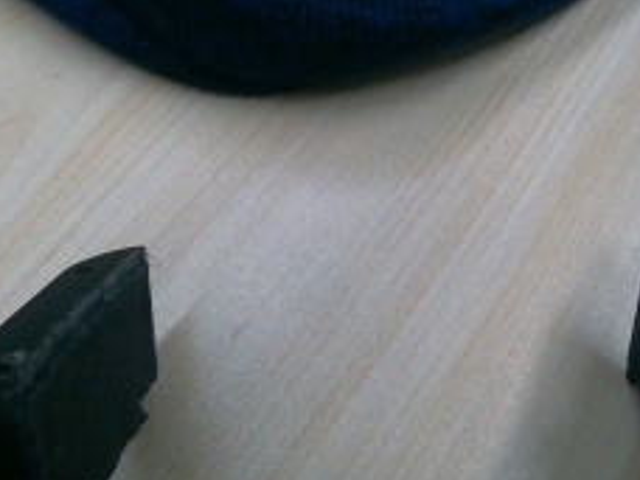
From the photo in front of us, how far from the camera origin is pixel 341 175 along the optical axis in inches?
4.90

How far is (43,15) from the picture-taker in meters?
0.147

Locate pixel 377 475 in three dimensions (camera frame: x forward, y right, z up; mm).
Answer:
(98, 9, -38)

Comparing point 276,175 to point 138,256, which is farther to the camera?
point 276,175

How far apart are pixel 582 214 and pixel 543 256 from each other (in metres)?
0.013

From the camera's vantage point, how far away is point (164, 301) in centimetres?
11.3

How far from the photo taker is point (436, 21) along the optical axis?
0.424 feet

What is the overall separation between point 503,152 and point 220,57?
0.209 ft

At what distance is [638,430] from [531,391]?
18mm

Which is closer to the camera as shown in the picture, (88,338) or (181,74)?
(88,338)

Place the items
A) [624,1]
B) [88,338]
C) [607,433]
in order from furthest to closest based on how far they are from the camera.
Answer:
[624,1] → [607,433] → [88,338]

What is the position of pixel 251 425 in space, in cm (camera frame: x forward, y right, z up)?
(10.2, -1.1, -3.1)

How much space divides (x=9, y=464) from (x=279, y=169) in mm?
77

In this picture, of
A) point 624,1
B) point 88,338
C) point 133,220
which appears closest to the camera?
point 88,338

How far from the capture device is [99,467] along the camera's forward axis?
0.074 m

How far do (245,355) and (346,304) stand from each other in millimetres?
20

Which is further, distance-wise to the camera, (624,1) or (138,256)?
(624,1)

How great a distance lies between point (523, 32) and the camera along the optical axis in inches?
5.59

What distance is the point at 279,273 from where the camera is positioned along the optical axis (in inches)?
4.51

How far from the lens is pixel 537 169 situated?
12.4 centimetres

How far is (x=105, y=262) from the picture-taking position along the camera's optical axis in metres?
0.085

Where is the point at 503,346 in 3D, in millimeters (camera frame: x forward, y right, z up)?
(107, 33, -19)

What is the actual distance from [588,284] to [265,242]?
0.202 ft
